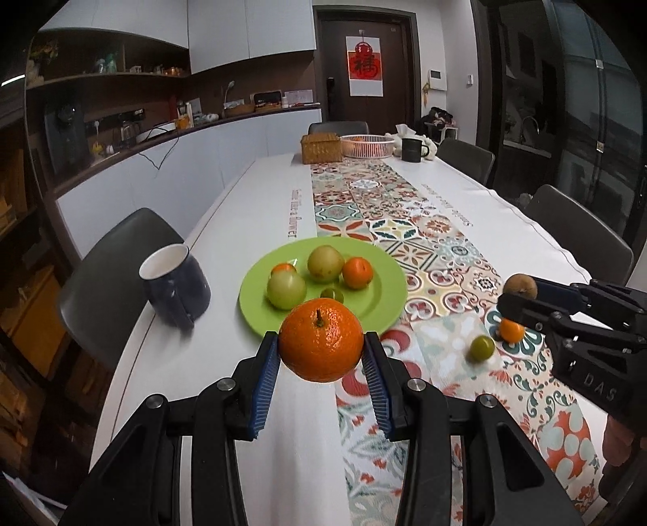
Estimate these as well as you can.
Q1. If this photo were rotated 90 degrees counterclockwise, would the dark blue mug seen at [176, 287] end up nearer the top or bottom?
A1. bottom

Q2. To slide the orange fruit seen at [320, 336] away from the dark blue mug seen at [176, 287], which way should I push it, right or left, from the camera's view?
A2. right

